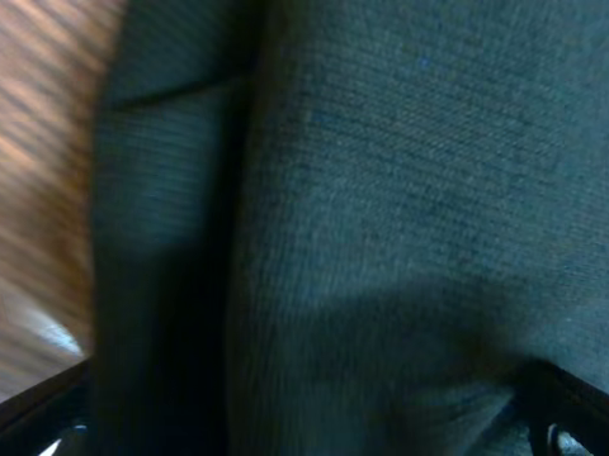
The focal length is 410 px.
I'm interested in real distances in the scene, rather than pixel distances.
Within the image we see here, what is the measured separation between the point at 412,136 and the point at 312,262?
0.028 metres

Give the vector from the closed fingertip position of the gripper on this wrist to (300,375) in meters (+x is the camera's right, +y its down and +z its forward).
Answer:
(-0.004, -0.009, -0.025)

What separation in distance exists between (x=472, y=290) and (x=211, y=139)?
0.184 ft

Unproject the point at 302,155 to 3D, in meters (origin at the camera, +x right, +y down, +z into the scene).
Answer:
(0.000, -0.012, 0.066)

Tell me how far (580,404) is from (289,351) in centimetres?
5.3

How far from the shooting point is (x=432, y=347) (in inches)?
3.11

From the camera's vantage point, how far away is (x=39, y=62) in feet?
0.249

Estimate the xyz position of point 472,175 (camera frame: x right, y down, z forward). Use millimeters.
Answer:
(31, -10, 74)

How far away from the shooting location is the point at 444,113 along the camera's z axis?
72 millimetres

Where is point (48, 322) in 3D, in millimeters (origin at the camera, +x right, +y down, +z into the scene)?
(-55, 20, 90)

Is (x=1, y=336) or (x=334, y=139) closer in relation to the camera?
(x=334, y=139)

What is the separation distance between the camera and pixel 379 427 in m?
0.077

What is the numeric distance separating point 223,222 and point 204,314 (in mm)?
18

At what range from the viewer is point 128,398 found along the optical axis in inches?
3.09

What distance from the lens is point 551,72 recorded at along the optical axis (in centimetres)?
7.7

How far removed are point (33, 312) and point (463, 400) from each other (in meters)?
0.090

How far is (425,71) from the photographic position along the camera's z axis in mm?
70

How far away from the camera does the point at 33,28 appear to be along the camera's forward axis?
0.243 ft

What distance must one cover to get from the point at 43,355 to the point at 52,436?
0.024 meters

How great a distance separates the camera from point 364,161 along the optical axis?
0.069m

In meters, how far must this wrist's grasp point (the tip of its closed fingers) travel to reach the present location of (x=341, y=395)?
0.022

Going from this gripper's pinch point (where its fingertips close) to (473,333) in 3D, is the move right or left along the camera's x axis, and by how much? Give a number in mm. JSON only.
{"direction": "right", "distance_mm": 30}
